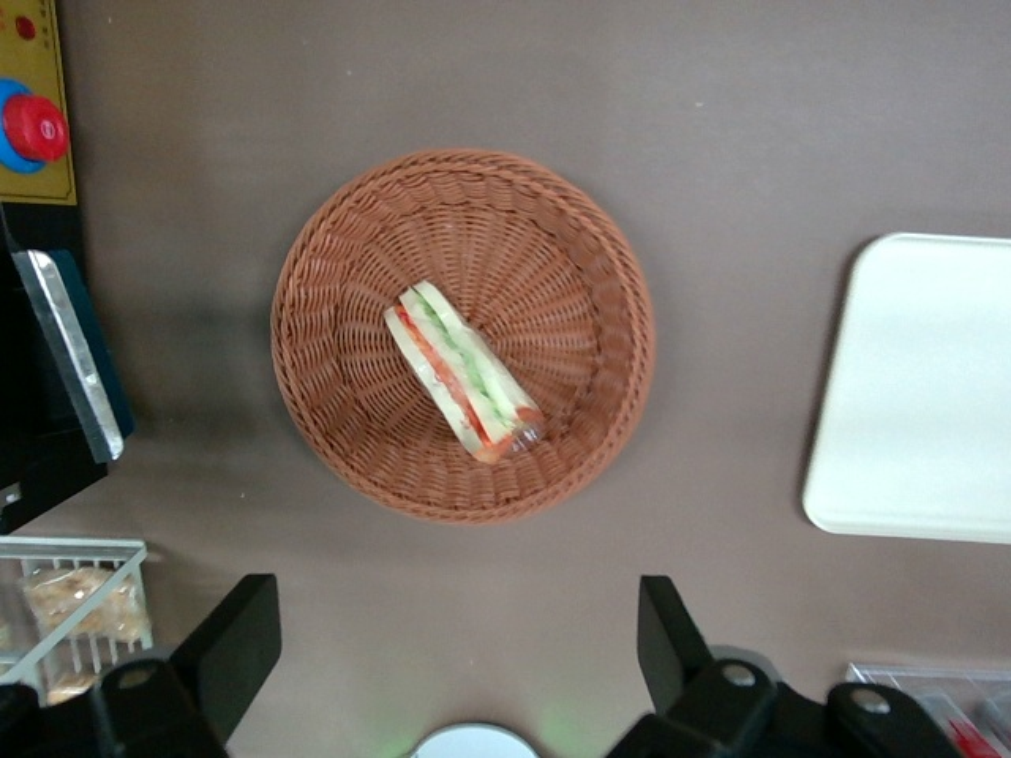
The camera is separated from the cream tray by 52 cm.
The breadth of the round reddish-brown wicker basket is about 29 cm.
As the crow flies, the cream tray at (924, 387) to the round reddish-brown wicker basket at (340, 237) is 50 cm.
